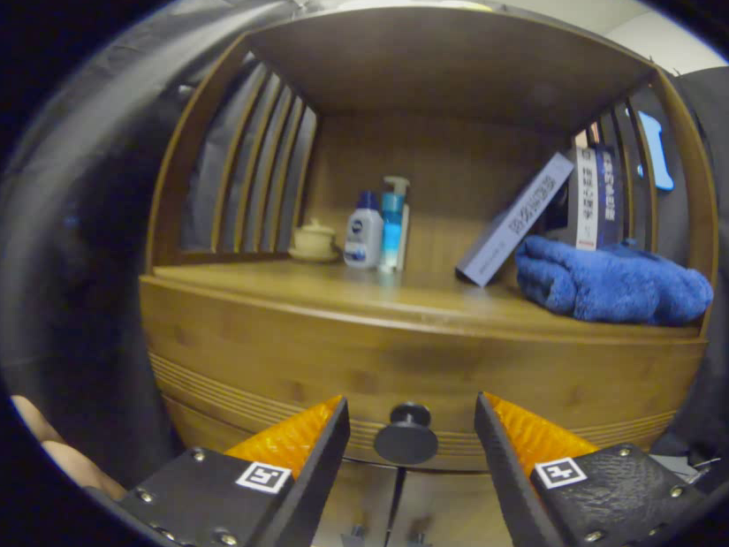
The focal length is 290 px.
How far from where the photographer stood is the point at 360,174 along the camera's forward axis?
569 millimetres

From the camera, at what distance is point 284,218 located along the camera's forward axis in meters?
0.54

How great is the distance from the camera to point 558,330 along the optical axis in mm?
153

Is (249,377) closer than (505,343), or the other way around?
(505,343)

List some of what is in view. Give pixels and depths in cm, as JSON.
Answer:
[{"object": "blue towel", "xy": [611, 283], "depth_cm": 15.0}, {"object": "small lidded pot", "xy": [313, 239], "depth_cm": 48.4}, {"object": "wooden cabinet", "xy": [195, 331], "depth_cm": 20.7}, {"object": "drawer knob", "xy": [405, 434], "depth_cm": 13.4}]

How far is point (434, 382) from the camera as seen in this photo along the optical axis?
0.17 meters

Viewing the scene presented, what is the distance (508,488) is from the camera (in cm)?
6.2

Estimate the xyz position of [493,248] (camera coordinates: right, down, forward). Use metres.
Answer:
(0.168, -0.040, 0.354)

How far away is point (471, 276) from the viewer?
0.36 meters

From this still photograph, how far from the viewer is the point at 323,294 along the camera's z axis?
214mm

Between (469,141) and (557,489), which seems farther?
(469,141)

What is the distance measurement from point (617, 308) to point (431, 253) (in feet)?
1.33

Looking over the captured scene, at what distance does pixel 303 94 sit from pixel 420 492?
2.294ft

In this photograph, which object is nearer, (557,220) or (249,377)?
(249,377)

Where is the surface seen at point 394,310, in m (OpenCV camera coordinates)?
(0.019, 0.027, 0.185)

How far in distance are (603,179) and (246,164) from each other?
1.728ft

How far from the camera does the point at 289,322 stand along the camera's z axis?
18.5cm

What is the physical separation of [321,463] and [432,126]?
0.64 m
